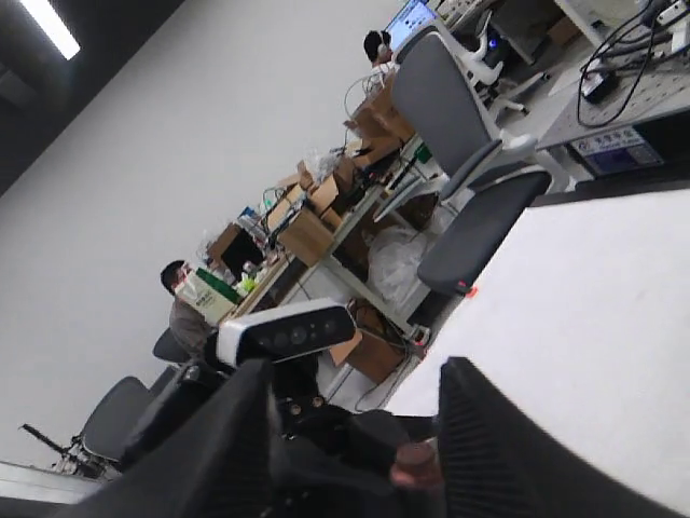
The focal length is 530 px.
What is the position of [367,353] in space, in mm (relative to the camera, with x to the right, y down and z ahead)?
(69, 541, 2431)

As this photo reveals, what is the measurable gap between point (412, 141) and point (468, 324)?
1651 millimetres

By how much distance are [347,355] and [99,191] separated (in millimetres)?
2147

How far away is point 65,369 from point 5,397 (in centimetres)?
40.9

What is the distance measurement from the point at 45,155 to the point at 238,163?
1.228 meters

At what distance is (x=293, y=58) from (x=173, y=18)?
32.63 inches

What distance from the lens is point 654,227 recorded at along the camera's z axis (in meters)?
0.568

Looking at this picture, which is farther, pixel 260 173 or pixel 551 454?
pixel 260 173

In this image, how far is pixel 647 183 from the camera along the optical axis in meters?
0.642

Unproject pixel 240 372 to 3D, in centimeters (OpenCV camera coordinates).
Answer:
(-2.2, 2.7, 10.6)

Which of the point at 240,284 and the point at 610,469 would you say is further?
the point at 240,284

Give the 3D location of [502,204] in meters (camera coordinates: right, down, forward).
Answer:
(0.464, -0.094, 1.638)

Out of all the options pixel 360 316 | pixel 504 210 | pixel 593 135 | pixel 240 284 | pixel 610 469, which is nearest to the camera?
pixel 610 469

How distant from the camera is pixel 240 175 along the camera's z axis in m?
3.612

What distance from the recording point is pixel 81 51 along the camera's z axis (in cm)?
349.0

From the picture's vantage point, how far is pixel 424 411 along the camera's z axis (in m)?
0.682

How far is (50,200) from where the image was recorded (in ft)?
11.461

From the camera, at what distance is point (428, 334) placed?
2377 millimetres

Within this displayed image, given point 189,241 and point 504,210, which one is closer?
point 504,210

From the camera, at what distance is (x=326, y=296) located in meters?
2.799

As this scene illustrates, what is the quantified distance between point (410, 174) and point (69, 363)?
8.810ft

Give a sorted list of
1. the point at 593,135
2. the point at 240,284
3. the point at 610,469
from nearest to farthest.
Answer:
the point at 610,469, the point at 593,135, the point at 240,284

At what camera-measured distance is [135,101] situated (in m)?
3.546
